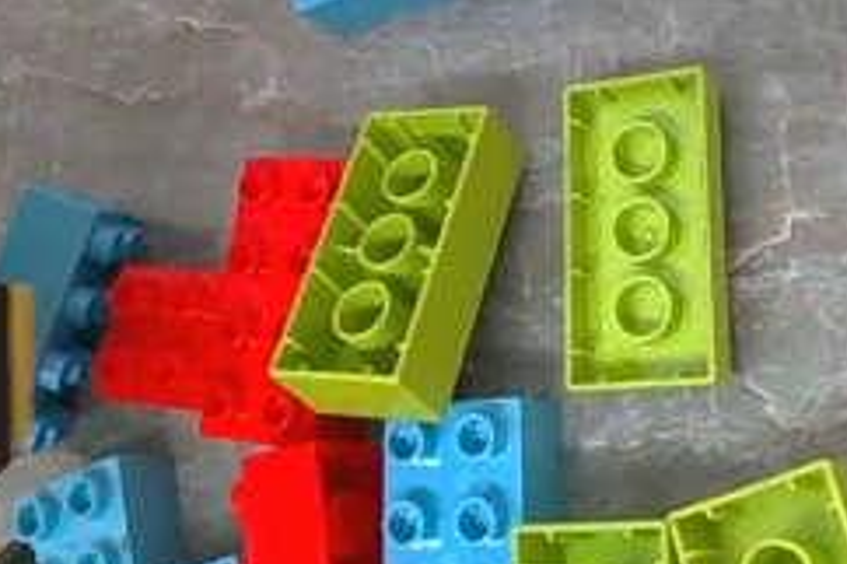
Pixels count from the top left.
1. Sliding the light blue brick near x=474, y=474 straight sideways in the image until it meets the green brick near x=645, y=173, which direction would it travel: left or right?
right
2. Suppose a robot labels objects in order along a horizontal pass, and the green brick near x=645, y=173 gets an earlier label than the light blue brick near x=474, y=474. Did it start at the left or right?
right
